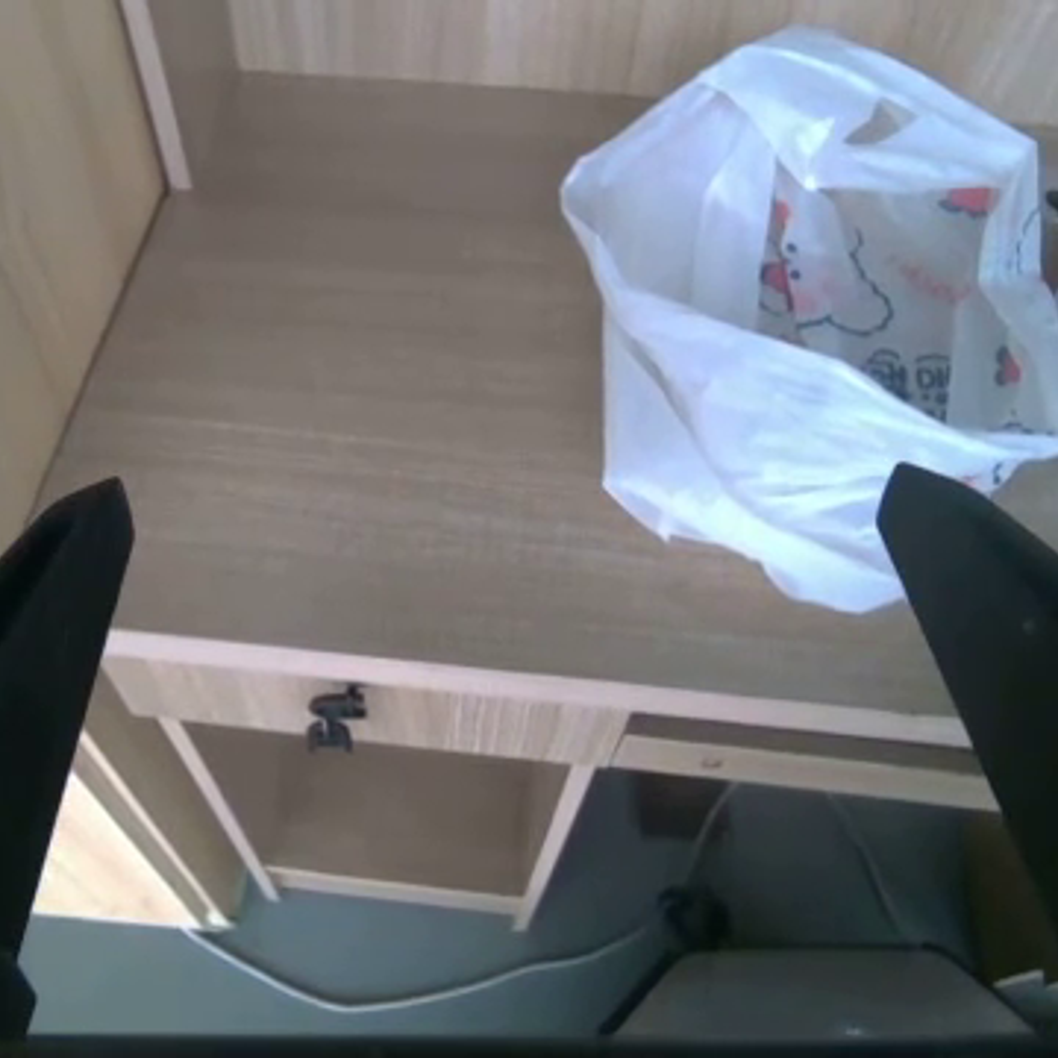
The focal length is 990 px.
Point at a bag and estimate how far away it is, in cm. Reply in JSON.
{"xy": [806, 221], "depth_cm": 59.1}
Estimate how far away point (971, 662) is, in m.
0.11
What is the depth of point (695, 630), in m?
0.45
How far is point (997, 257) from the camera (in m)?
0.51
